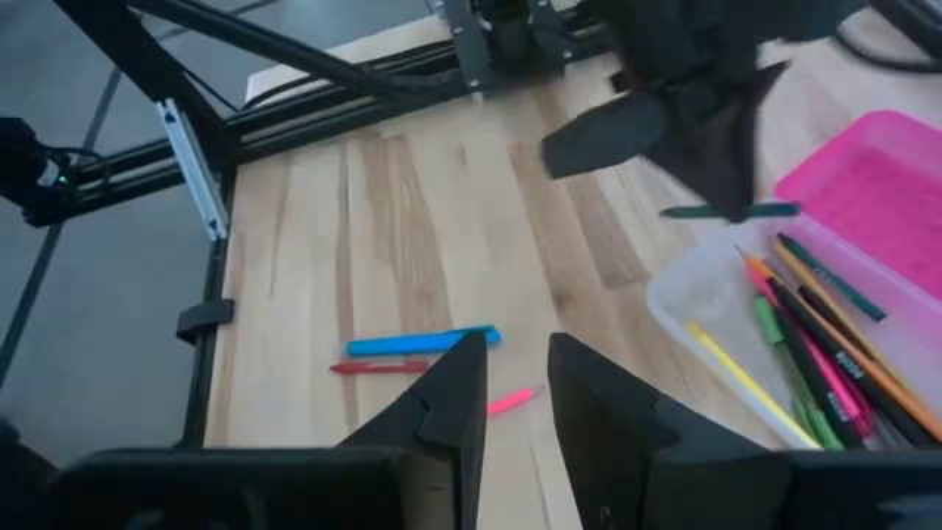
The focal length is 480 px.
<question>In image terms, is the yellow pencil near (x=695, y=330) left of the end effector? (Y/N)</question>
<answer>N</answer>
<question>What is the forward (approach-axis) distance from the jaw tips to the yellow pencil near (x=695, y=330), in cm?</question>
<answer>About 22.3cm.</answer>
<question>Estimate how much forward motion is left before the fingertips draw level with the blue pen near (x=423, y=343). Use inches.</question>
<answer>10.1in forward.</answer>
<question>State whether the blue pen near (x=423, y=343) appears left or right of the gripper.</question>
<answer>The answer is left.</answer>
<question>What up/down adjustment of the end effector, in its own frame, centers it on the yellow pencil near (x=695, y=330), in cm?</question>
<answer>Shift 11.4cm down.</answer>
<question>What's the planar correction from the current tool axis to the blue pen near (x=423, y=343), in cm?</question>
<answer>Shift 5.1cm left and 14.3cm down.</answer>
